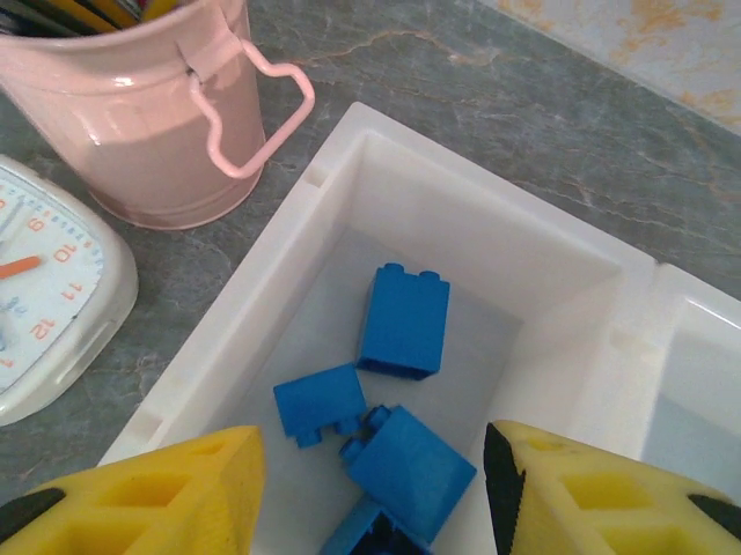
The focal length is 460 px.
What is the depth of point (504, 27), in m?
0.293
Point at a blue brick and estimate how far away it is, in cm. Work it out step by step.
Position in the image: (402, 465)
Edge pixels: (380, 502), (435, 435)
Apparent span = √((435 - 380)² + (502 - 435)²) = 87 px
True span ≈ 3.1 cm
Distance from the camera = focal length · true span / apparent span = 460 · 3.1 / 87 = 16.4 cm
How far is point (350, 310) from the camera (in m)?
0.213
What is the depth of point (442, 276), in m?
0.221
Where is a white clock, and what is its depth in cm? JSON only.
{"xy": [67, 271], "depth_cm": 17.5}
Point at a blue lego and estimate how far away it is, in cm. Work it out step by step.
Position in the image: (320, 399)
Edge pixels: (282, 418), (363, 394)
Apparent span = √((363 - 282)² + (418 - 394)²) = 84 px
True span ≈ 3.1 cm
Distance from the camera = focal length · true span / apparent span = 460 · 3.1 / 84 = 17.0 cm
